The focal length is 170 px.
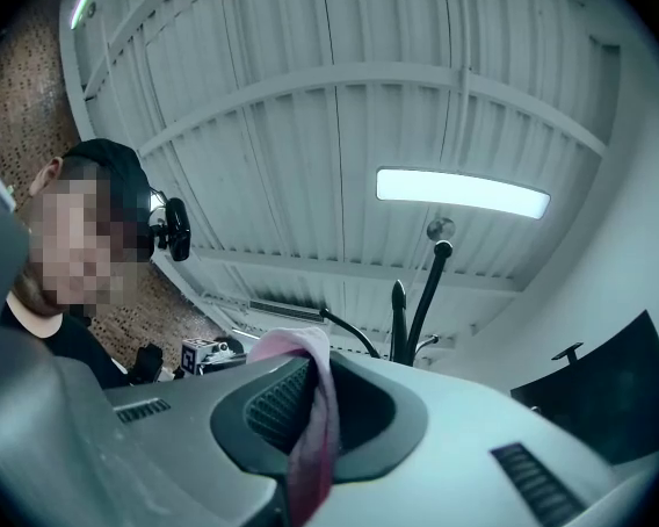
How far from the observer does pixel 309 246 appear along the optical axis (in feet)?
6.406

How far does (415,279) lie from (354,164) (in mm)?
1208

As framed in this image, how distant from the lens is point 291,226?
1.811 m

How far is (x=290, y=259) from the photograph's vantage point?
211.8 cm

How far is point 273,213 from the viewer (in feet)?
5.664

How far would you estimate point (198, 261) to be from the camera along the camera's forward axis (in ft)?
8.203

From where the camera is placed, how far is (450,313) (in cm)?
222.9

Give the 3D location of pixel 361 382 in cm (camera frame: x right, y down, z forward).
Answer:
(1.5, 5.6, 7.2)

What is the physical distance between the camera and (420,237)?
1.524m

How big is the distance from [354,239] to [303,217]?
56.0 cm

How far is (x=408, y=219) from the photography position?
1.436m

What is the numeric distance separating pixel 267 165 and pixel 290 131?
14.71 inches

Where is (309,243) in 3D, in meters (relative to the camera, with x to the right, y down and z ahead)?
(-0.226, -0.226, 1.913)

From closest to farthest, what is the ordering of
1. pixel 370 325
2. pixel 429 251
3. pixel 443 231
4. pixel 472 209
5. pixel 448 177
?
pixel 448 177, pixel 443 231, pixel 472 209, pixel 429 251, pixel 370 325

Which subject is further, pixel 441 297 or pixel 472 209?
pixel 441 297

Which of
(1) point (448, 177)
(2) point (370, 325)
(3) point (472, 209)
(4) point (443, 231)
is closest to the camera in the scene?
(1) point (448, 177)

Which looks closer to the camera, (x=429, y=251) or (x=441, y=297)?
(x=429, y=251)

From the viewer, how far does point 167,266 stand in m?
2.746

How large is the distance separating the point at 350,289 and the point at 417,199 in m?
1.607

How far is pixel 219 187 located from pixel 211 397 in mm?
2135

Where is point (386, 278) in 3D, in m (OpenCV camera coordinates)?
(0.613, 0.155, 1.808)

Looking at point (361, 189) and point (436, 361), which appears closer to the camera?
point (361, 189)

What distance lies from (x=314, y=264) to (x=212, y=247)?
1706 millimetres
